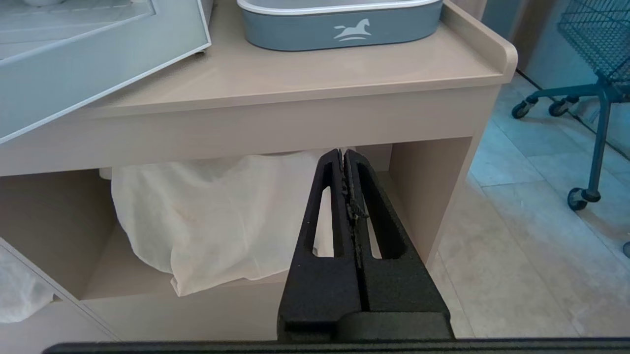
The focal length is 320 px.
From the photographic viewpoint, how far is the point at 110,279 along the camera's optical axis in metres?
0.76

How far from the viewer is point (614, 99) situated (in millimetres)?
1210

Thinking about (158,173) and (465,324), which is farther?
(465,324)

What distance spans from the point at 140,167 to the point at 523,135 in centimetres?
181.8

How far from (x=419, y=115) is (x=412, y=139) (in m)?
0.05

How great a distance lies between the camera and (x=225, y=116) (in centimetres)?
41.9

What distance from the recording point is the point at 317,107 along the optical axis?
42.2cm

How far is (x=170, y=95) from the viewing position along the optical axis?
0.41 meters

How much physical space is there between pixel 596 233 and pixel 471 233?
51.1cm

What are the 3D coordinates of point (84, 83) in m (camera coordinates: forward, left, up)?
(0.361, 0.264, 0.106)

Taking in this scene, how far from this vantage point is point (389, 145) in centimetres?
92.1

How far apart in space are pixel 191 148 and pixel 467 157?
0.43m

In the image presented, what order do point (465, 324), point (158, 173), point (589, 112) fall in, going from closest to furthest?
point (158, 173) → point (465, 324) → point (589, 112)

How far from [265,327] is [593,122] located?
195.4 centimetres

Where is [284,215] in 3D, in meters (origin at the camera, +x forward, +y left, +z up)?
(0.680, 0.066, -0.082)

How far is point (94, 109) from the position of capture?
391 mm

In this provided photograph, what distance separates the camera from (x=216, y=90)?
40.9cm

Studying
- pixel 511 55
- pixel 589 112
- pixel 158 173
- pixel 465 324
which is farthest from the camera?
pixel 589 112

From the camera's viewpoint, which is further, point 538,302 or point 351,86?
point 538,302

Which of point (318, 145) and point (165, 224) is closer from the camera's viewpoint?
point (318, 145)

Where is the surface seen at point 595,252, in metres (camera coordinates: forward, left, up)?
(1.208, -1.081, -0.296)

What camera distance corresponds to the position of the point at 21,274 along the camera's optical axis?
0.72 metres

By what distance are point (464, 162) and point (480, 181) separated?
107.7cm
